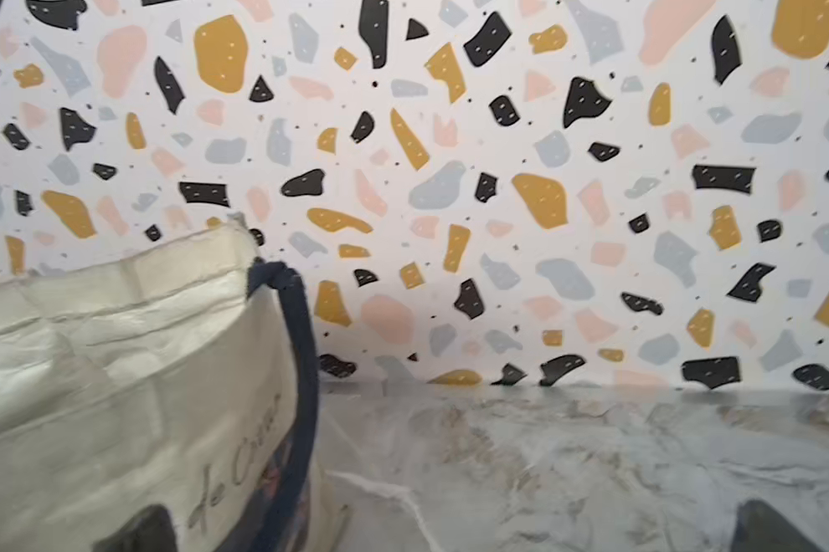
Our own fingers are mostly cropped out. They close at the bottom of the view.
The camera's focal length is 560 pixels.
Compared with the fingertips, the navy fabric strap handle at (270,273) sits off to the side by 96 millimeters left.
Centering the tool tip on the bag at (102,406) calls for a sideways translation of 135 millimeters left.
Seen from the camera, the bag lies at a depth of 214 millimeters.
